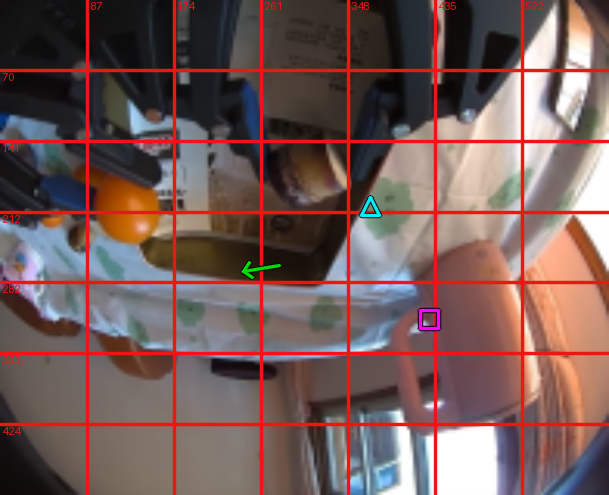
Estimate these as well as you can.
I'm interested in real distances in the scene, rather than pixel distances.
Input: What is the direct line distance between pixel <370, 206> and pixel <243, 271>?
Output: 12 cm
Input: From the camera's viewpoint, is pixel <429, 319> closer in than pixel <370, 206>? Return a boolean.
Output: False
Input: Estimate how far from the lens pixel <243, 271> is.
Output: 18 cm
